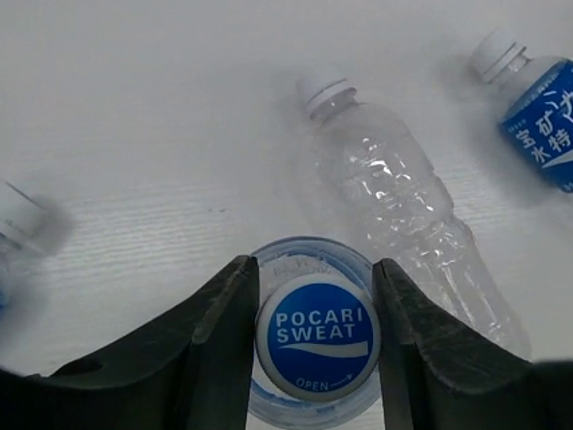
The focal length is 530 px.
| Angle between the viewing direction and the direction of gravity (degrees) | 11° |
